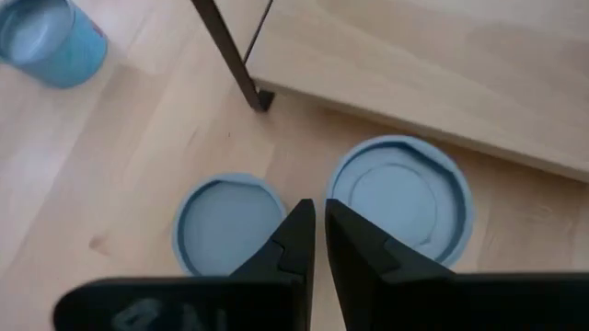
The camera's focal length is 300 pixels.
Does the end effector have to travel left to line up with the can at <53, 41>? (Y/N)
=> Y
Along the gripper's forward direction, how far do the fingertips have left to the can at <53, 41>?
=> 12.8 cm
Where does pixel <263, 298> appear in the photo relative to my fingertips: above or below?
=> below
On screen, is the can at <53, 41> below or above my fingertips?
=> above
